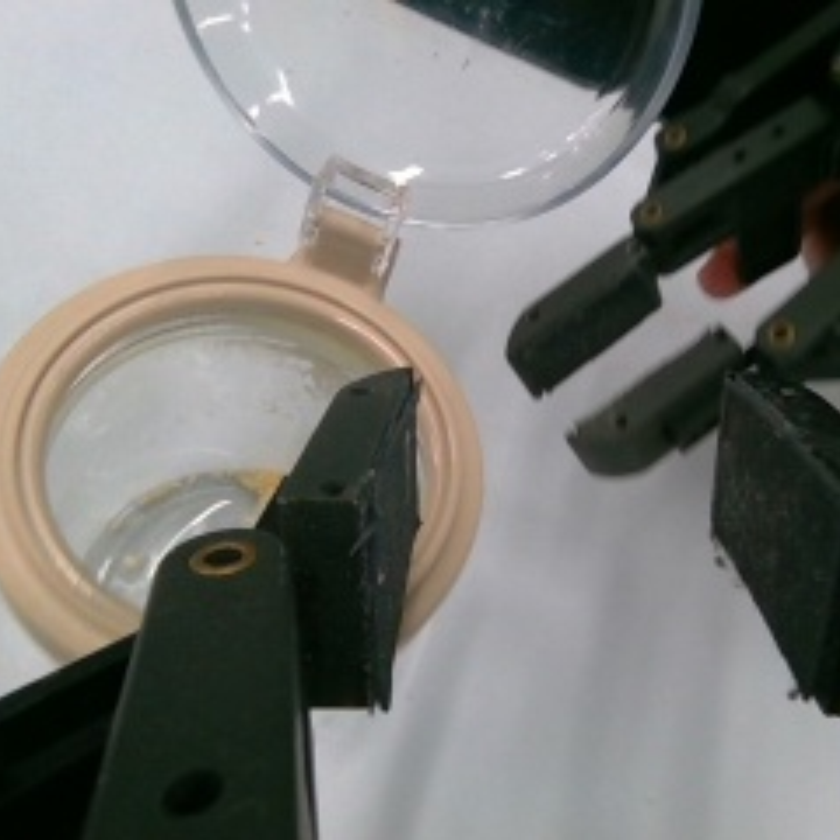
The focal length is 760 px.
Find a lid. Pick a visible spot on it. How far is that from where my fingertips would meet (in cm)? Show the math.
Where the fingertips would meet: pixel (558, 470), depth ~ 11.4 cm
Lid: pixel (481, 96), depth ~ 12.8 cm
Forward = object depth - fingertip depth = 12.8 - 11.4 = 1.4 cm
Right of the fingertips ~ -1.2 cm
Down from the fingertips ~ -6.2 cm
Total distance = sqrt(forward**2 + right**2 + down**2) = sqrt(1.4**2 + (-1.2)**2 + (-6.2)**2) = 6.5 cm
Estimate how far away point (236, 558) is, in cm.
7.4
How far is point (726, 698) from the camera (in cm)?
23.6
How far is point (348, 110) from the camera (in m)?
0.130
